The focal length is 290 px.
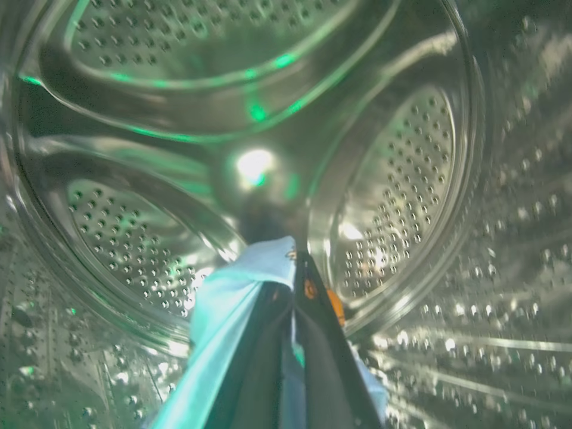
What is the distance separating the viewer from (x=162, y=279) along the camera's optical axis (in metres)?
0.378

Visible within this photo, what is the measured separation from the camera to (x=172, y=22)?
27.3 centimetres

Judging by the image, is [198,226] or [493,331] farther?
[198,226]

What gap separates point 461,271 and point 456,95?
204 mm

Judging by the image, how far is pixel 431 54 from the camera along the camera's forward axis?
11.61 inches

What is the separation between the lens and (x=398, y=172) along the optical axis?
349mm

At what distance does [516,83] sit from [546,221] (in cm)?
13.5

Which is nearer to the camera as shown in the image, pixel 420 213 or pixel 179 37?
pixel 179 37

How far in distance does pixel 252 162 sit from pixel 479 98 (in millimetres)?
254

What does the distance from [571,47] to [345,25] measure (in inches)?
7.46

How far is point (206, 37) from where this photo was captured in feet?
0.907

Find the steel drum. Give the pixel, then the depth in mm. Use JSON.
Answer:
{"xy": [413, 179], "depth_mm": 353}

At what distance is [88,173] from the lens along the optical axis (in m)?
0.322

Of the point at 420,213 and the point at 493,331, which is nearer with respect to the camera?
the point at 493,331

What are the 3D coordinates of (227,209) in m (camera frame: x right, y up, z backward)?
(-0.065, 0.005, -0.332)

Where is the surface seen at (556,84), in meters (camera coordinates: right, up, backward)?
(0.231, 0.112, -0.234)

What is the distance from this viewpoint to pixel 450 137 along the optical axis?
33.7 centimetres

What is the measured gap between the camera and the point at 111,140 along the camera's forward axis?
0.999ft
